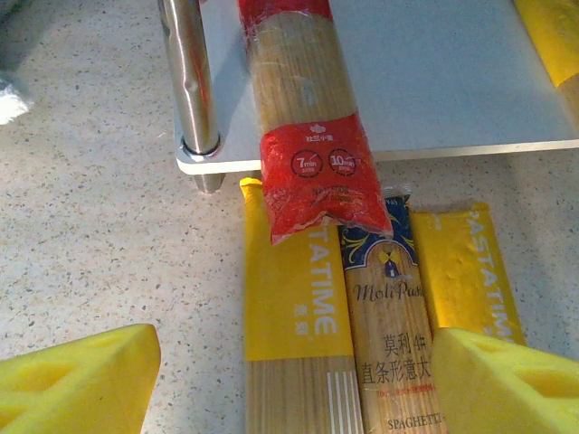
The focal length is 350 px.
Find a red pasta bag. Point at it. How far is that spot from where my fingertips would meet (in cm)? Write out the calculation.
Where the fingertips would meet: at (294, 345), depth ~ 9.3 cm
Red pasta bag: at (318, 171), depth ~ 22.8 cm
Ahead = object depth - fingertip depth = 22.8 - 9.3 = 13.5 cm
Right of the fingertips ~ 1.8 cm
Down from the fingertips ~ -6.3 cm
Distance = sqrt(ahead**2 + right**2 + down**2) = sqrt(13.5**2 + 1.8**2 + (-6.3)**2) = 15.0 cm
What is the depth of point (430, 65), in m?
0.325
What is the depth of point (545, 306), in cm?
32.0
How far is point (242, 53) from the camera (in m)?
0.299
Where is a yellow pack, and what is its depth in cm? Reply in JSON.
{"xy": [467, 288], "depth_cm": 28.5}
